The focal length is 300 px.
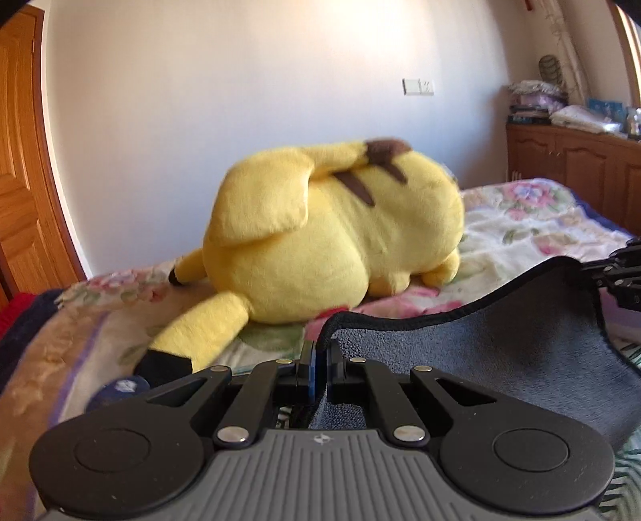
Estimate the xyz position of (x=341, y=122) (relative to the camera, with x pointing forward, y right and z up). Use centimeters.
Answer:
(122.6, 7.8, 70.2)

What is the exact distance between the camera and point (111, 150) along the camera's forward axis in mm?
1046

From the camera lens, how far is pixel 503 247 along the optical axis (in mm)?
468

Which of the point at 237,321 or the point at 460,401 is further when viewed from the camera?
the point at 237,321

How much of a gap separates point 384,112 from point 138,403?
4.786 feet

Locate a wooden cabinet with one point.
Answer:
(581, 168)

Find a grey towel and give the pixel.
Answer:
(500, 352)

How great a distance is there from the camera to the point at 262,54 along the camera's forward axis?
1.022 m

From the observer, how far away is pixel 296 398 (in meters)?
0.095

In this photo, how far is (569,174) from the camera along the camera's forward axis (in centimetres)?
99.9

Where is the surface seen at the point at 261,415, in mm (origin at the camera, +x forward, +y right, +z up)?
(67, -16, -34)

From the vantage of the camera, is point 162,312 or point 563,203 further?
point 563,203

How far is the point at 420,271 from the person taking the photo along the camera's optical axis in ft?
1.345

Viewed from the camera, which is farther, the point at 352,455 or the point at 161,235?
the point at 161,235

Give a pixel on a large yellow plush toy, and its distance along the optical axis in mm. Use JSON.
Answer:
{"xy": [332, 237], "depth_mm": 355}

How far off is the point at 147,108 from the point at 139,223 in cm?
55.7

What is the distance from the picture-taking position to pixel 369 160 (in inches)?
14.88

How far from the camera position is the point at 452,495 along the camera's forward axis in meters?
0.039

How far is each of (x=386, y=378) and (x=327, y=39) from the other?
146.0cm

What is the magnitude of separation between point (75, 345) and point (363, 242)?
0.461 meters
